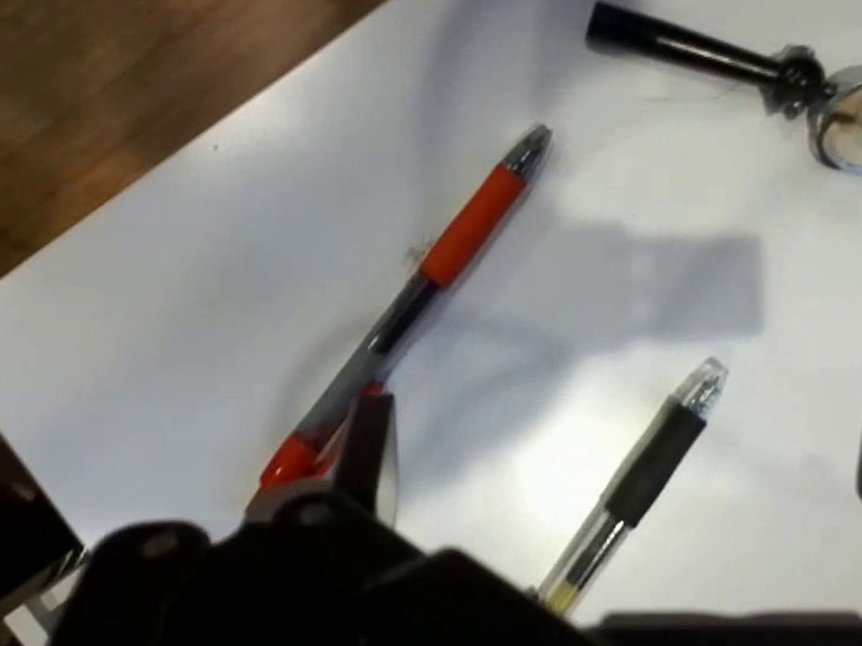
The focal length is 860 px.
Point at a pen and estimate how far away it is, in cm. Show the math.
Pixel: (459, 243)
Opposite edges: (278, 486), (549, 129)
Span in pixels = √((549 - 278)² + (486 - 129)²) = 448 px
Actual span ≈ 13.3 cm
Distance from the camera = focal length · actual span / span in pixels = 860 · 13.3 / 448 = 25.5 cm
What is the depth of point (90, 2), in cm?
102.0
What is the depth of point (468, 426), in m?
0.267
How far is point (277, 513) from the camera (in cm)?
11.6
